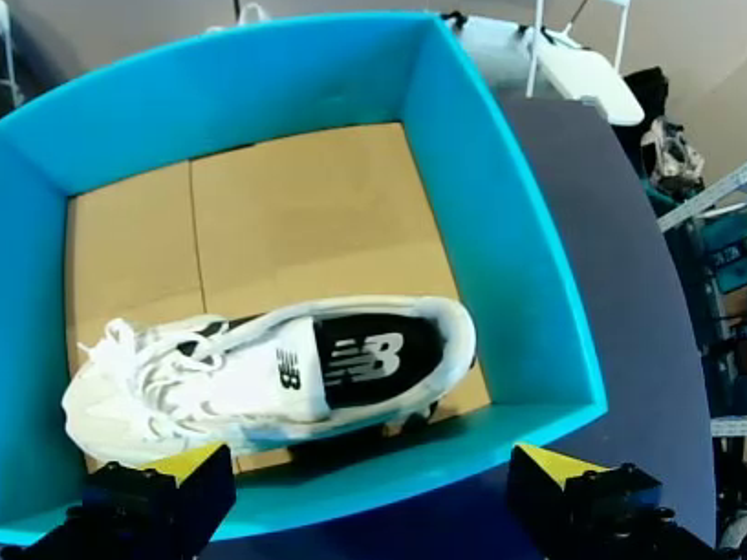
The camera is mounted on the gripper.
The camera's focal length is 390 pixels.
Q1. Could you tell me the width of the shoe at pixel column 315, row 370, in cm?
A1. 6.8 cm

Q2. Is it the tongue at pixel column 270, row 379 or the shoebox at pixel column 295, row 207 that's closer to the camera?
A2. The tongue

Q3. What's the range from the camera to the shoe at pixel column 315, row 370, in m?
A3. 0.187 m

